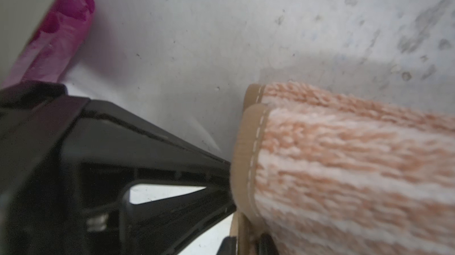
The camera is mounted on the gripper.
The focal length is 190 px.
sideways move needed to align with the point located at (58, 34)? 101 millimetres left
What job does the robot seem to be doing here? Grasping or handling a striped cloth
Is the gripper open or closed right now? It looks closed, with its fingertips together at the edge of the cloth.
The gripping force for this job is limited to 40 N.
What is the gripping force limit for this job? The gripping force limit is 40 N.
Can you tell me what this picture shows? A black gripper is at the tan edge of a fuzzy pink-and-white striped cloth on a pale, speckled surface, with a bit of shiny magenta material in the corner.
